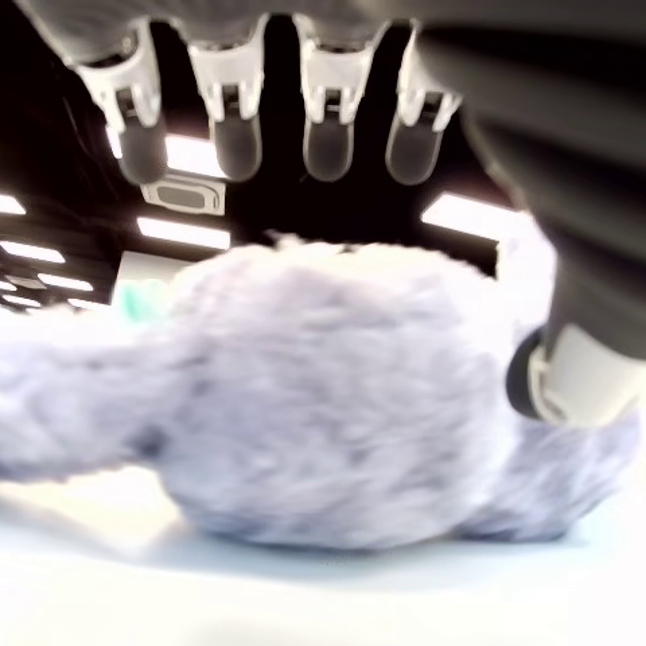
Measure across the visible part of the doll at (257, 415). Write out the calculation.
Actual size ≈ 7.3 cm
Edge pixels: (246, 247), (266, 544)
Size in pixels = √((266 - 246)² + (544 - 247)²) = 298 px
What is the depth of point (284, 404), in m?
0.12
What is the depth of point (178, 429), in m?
0.12
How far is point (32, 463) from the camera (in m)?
0.10
